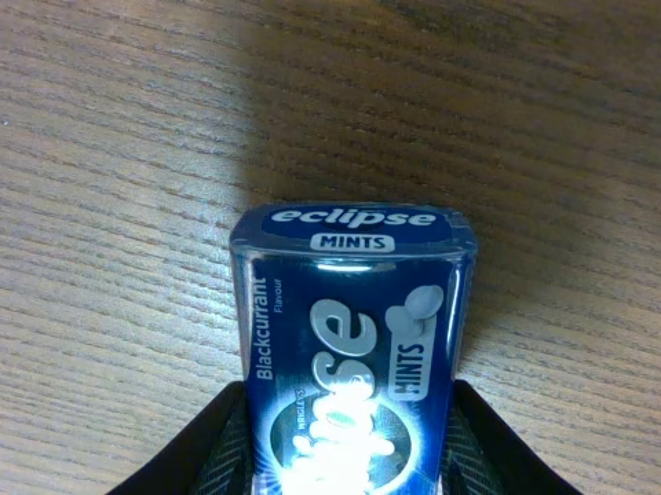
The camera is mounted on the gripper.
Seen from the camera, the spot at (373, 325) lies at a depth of 71 mm.
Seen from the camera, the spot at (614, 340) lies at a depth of 95 mm.
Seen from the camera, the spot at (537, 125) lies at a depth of 79 mm.
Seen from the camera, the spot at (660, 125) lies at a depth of 77 mm.
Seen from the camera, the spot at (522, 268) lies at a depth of 90 mm.
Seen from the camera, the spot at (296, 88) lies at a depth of 81 mm.
